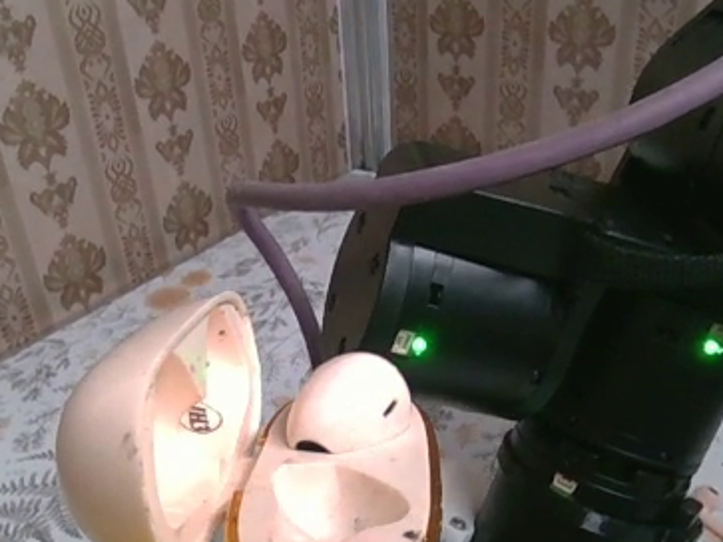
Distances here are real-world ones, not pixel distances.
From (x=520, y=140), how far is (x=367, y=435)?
0.820 metres

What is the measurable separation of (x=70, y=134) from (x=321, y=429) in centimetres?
64.1

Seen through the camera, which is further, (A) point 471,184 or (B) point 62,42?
(B) point 62,42

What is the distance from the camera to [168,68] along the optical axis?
2.418 feet

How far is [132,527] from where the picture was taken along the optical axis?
0.222 feet

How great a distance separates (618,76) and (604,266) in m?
0.639

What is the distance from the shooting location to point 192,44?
75.4 centimetres

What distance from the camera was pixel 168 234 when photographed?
782 millimetres

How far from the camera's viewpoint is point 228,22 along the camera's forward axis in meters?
0.785

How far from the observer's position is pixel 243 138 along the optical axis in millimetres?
840

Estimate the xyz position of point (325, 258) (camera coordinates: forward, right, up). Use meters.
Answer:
(0.743, -0.035, 0.012)

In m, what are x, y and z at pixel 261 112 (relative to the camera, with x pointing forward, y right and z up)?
(0.851, -0.109, 0.170)

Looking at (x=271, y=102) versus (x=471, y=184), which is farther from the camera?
(x=271, y=102)

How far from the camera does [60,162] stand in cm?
66.4

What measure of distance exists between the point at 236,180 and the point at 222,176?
0.84 inches

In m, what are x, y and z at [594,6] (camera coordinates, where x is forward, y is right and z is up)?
(0.775, 0.221, 0.251)

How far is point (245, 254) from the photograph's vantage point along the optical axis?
2.502 ft

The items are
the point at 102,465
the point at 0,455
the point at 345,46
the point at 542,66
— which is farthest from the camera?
the point at 345,46

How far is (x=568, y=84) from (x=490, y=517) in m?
0.648

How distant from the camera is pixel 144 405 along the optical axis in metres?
0.071

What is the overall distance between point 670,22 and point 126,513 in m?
0.777

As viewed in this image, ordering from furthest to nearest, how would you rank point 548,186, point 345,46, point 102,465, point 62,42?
point 345,46 → point 62,42 → point 548,186 → point 102,465
